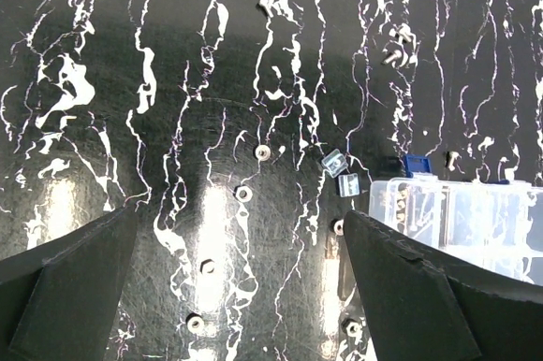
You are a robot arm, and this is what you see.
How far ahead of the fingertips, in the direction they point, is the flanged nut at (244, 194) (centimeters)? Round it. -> 10 cm
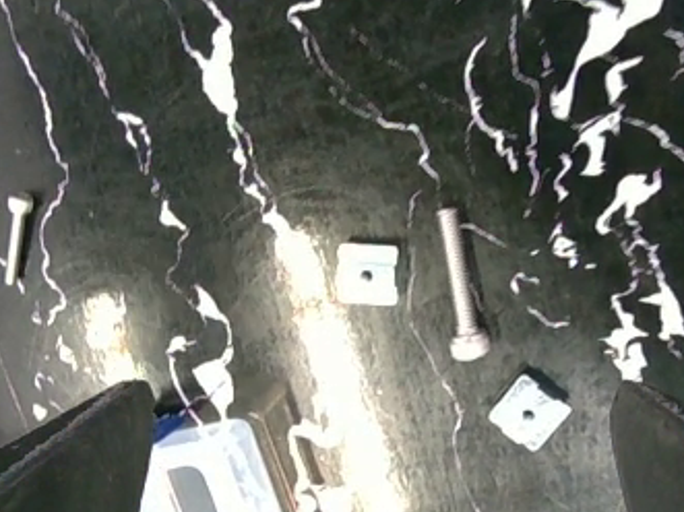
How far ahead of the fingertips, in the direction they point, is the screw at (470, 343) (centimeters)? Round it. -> 7 cm
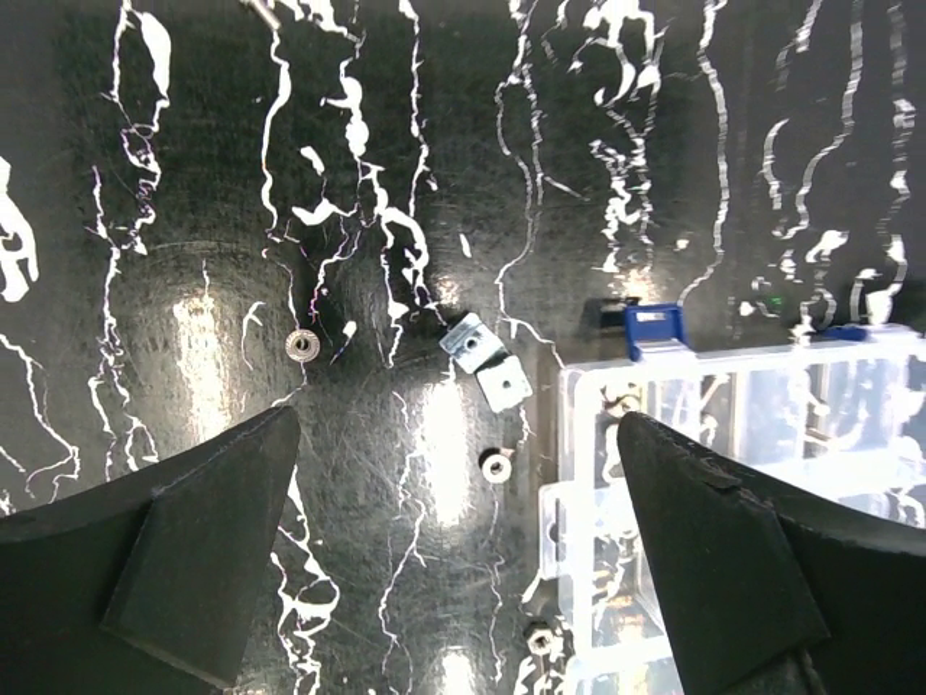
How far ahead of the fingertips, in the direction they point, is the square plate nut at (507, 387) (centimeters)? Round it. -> 7 cm
